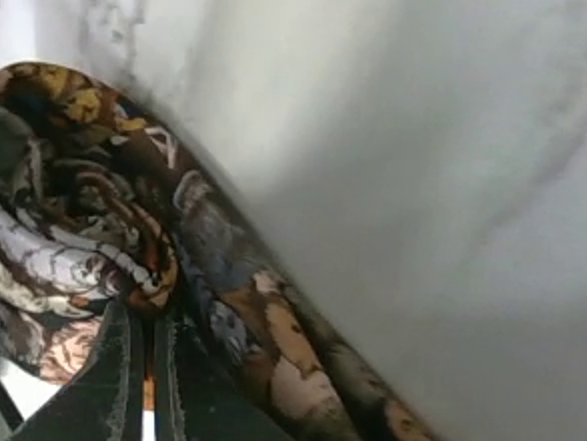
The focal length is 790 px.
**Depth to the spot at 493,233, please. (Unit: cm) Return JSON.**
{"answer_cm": 9.2}

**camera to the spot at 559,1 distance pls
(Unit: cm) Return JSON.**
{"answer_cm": 7.5}

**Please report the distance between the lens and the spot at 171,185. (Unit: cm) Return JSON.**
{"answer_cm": 13.7}

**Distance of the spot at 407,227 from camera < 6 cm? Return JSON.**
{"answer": false}

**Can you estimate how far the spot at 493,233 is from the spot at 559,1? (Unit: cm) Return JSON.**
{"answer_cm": 2.7}

